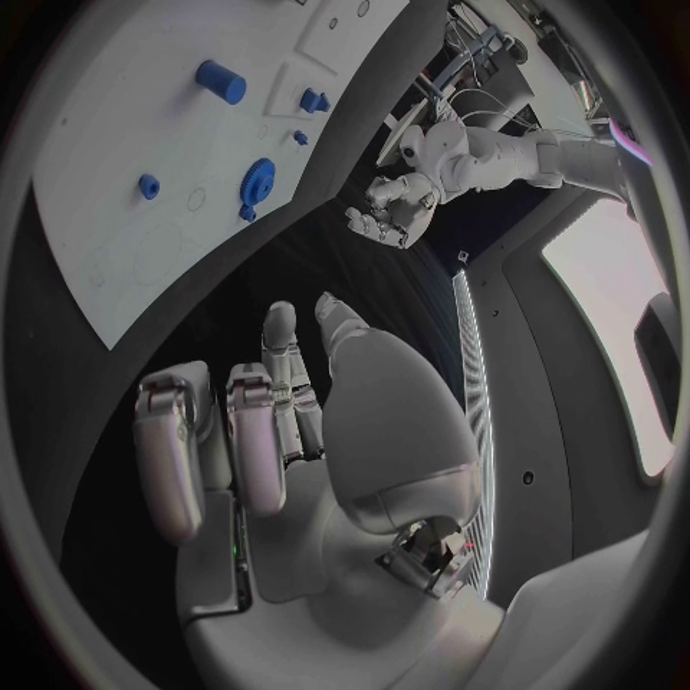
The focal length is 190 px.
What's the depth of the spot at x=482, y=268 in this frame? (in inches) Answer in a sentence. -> The distance between the lens and the spot at x=482, y=268 is 89.4 inches.
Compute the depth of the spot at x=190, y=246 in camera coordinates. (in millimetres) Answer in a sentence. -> The camera sees the spot at x=190, y=246 at a depth of 180 millimetres.
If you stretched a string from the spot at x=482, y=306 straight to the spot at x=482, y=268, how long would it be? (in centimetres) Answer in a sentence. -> The spot at x=482, y=306 and the spot at x=482, y=268 are 64.4 centimetres apart.
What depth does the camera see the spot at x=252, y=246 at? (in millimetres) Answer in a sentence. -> From the lens, the spot at x=252, y=246 is about 364 millimetres away.
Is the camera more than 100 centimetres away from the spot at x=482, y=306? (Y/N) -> Y
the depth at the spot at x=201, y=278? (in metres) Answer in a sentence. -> Measured from the camera, the spot at x=201, y=278 is 0.255 metres away.
